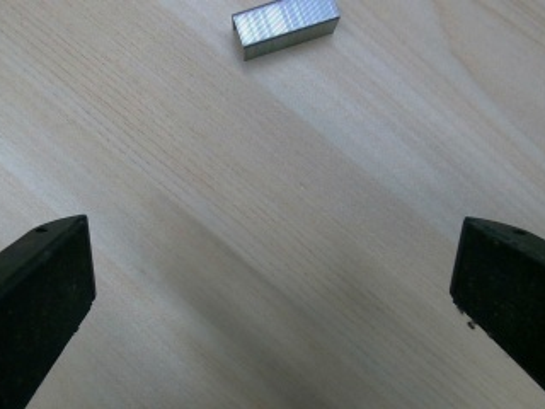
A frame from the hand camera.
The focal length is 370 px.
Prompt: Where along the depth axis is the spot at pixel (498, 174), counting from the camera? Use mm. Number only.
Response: 134

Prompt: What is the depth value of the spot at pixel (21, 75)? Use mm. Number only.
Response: 126

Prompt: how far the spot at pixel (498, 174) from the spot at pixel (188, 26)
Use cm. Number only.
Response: 12

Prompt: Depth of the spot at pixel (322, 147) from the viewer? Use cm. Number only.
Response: 13

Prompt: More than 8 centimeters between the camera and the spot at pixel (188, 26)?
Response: yes

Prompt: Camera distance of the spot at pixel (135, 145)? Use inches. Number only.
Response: 5

